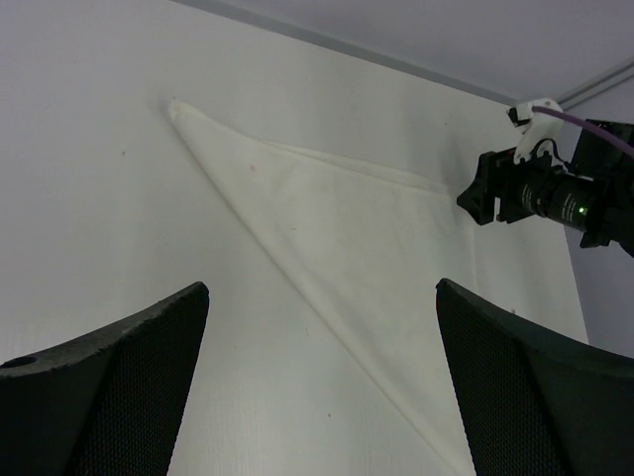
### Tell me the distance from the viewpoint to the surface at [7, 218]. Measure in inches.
I'd say 13.4in.

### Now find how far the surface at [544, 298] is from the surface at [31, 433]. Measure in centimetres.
They're about 76.1cm apart.

